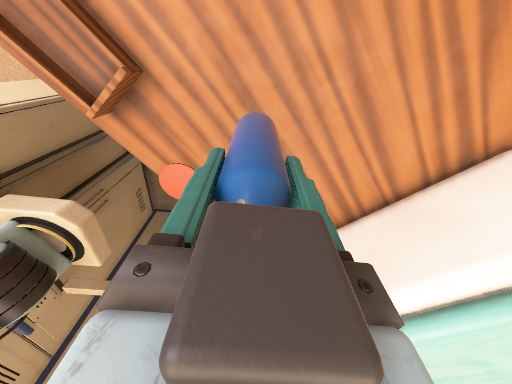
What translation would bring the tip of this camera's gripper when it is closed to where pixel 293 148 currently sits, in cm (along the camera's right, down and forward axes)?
(8.0, -6.5, 23.8)

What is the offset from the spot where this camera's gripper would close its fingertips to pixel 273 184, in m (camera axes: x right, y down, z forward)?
(0.011, 0.023, -0.056)

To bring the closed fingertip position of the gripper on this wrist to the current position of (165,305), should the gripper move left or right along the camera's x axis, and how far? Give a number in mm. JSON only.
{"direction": "left", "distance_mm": 22}

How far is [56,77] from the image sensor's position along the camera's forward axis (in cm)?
30.0

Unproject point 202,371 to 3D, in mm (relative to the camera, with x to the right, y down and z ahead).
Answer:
(-7, 23, 24)

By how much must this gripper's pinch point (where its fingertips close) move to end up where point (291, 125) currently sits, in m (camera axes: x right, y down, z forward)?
(0.071, -0.104, 0.211)

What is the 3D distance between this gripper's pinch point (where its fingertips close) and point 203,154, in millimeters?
277

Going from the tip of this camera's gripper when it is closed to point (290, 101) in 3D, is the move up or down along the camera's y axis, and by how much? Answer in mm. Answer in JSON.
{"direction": "up", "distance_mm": 139}

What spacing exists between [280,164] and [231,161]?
0.033 meters

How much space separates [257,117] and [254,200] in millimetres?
133

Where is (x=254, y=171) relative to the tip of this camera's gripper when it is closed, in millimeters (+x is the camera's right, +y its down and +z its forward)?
(0, 15, -56)

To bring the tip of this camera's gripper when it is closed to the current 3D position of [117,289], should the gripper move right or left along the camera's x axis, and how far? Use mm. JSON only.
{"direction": "left", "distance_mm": 36}

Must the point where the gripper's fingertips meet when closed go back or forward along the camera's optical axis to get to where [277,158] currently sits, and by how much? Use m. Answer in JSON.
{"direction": "back", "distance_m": 0.031}

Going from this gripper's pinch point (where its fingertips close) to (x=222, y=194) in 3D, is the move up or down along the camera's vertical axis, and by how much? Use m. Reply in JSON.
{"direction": "down", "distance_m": 0.029}

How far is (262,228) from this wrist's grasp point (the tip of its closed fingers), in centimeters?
12.7

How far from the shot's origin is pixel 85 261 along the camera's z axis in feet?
1.505

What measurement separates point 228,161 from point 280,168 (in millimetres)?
36

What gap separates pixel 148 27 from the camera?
29.5 cm

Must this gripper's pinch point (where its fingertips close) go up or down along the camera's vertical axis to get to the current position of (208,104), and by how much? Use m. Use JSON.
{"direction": "up", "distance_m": 0.136}

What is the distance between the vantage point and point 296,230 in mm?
45
